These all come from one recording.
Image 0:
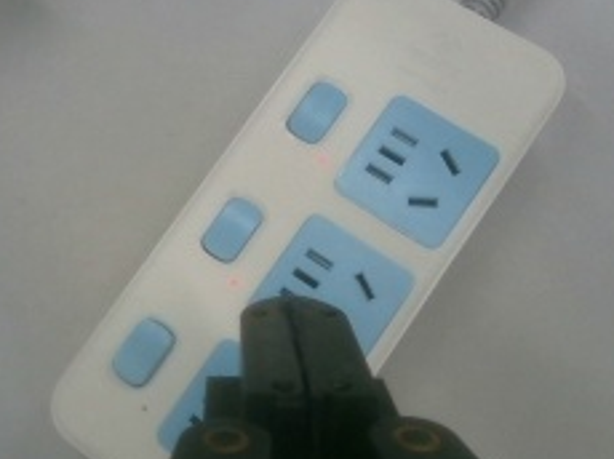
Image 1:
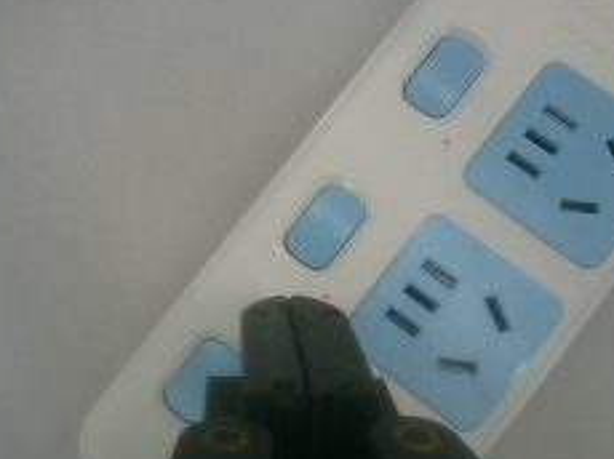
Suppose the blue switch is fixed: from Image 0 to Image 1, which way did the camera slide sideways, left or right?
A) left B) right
A

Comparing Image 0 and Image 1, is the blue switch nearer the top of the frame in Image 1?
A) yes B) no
A

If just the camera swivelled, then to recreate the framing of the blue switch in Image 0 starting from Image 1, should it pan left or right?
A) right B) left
A

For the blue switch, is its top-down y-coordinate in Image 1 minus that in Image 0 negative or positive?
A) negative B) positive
A

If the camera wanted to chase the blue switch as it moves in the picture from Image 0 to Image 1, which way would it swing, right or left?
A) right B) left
A

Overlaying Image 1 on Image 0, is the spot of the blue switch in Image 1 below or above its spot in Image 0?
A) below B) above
B

